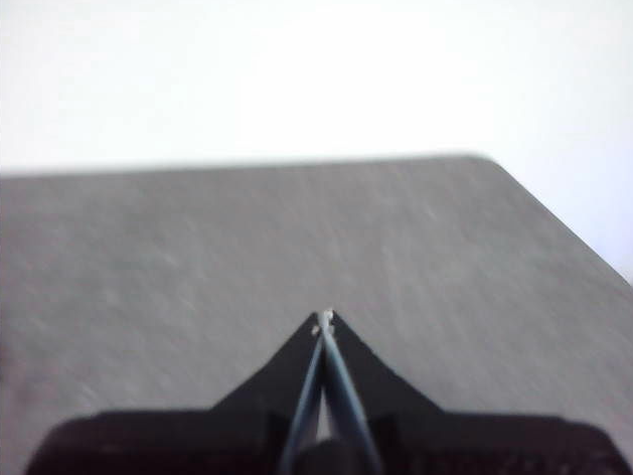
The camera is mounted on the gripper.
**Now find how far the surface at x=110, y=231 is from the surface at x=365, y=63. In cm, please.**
46.4

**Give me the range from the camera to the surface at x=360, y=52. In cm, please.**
72.4

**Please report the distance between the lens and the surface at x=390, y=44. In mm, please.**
720

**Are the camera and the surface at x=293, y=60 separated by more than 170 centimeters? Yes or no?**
No

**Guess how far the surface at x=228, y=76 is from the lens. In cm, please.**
72.3

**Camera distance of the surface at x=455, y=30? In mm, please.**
713

